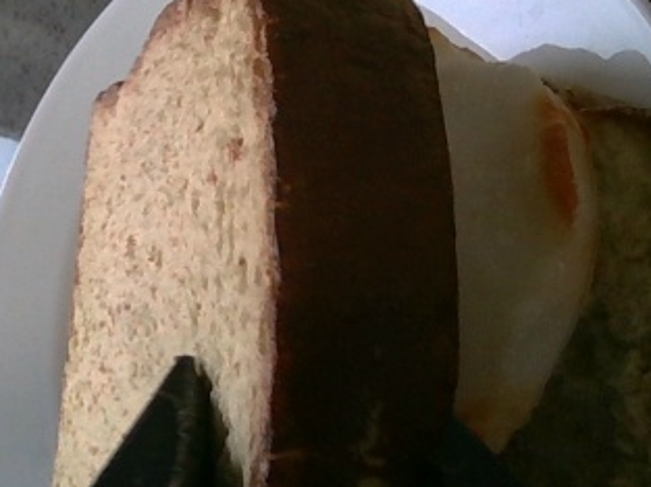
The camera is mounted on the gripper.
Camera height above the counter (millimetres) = 168
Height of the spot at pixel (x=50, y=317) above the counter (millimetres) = 19
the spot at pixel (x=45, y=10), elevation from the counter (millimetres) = 0
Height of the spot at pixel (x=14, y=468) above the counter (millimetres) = 25
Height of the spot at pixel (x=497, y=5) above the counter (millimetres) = 27
